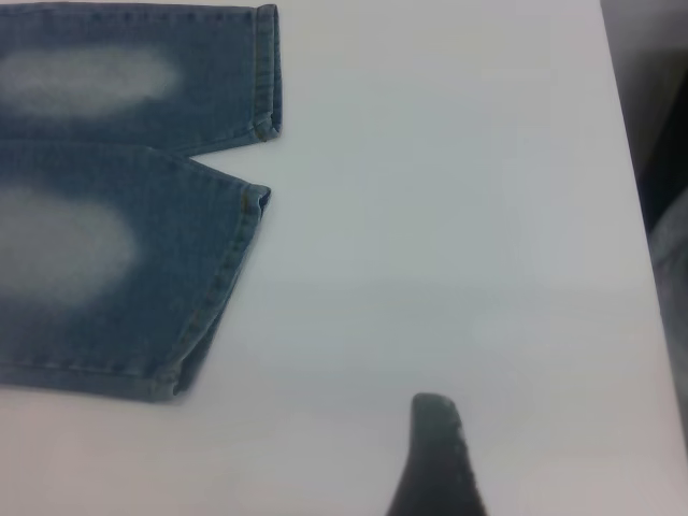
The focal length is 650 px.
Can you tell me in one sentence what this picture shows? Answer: A pair of faded blue denim legs lies at the left of a plain white tabletop, with a blurry dark gripper tip poking in from the bottom edge.
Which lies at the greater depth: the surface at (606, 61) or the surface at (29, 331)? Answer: the surface at (606, 61)
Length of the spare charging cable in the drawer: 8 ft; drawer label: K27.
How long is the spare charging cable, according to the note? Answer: 8 ft
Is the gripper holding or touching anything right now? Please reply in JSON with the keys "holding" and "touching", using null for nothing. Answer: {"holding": null, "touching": null}
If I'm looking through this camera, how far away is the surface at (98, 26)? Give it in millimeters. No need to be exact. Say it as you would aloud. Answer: six hundred sixty millimetres
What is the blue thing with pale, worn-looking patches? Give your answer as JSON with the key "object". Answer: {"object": "denim jeans or shorts"}
